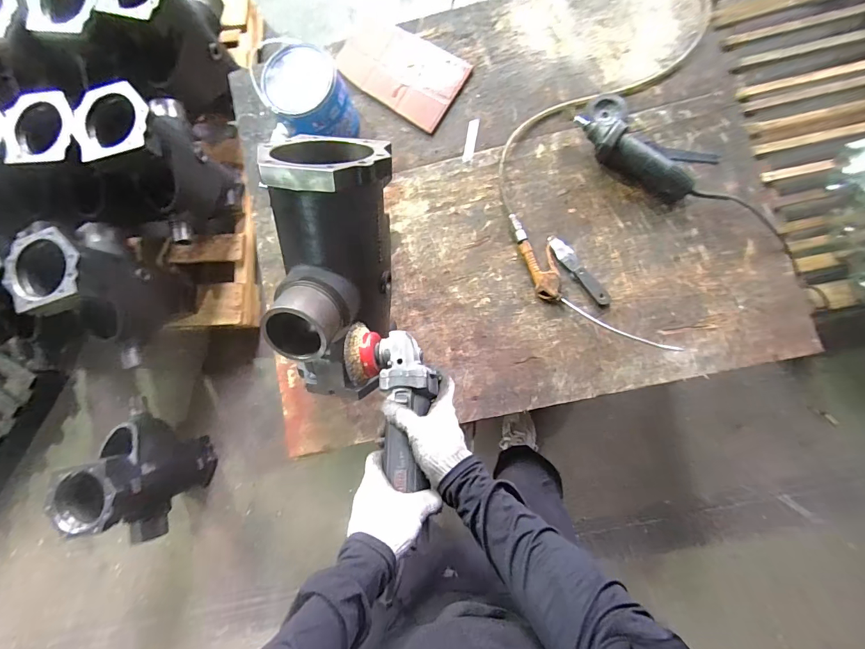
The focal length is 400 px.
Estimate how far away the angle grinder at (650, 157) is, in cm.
86.5
